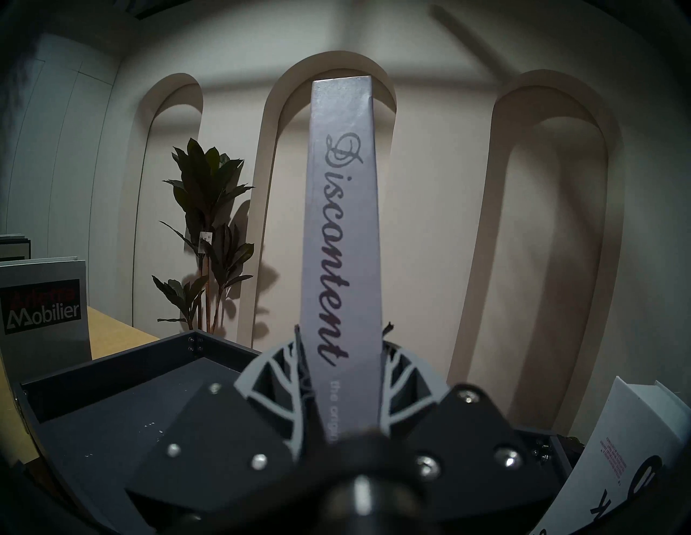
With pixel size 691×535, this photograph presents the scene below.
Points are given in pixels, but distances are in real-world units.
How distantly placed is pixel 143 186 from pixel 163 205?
313 millimetres

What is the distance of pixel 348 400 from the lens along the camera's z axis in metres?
0.108

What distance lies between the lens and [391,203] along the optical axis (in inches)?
53.83

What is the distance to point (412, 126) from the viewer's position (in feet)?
4.296

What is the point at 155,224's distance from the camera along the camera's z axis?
2002mm

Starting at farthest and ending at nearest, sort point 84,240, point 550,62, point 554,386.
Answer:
point 84,240 > point 554,386 > point 550,62

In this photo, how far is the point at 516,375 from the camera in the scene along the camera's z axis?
142.7 centimetres

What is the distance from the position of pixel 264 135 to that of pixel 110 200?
1.496 m

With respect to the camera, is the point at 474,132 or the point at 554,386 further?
the point at 554,386

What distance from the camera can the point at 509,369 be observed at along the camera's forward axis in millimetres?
1437

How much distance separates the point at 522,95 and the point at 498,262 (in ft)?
3.285

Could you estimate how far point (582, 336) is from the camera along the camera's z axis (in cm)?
131.2

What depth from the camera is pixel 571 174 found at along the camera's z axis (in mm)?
1280

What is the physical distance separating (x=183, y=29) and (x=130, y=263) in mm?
2002

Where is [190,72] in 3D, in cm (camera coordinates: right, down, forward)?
(-109.6, -142.6, 162.5)

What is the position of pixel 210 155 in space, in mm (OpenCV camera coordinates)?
(-674, -581, 1276)

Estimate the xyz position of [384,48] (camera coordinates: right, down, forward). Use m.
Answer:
(0.240, -1.232, 1.307)

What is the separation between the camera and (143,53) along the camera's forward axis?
5.670 ft

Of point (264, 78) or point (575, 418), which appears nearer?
point (575, 418)

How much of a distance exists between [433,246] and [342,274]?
1302mm

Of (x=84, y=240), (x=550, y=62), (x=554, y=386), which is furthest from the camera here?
(x=84, y=240)

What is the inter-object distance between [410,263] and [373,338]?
130.0 centimetres
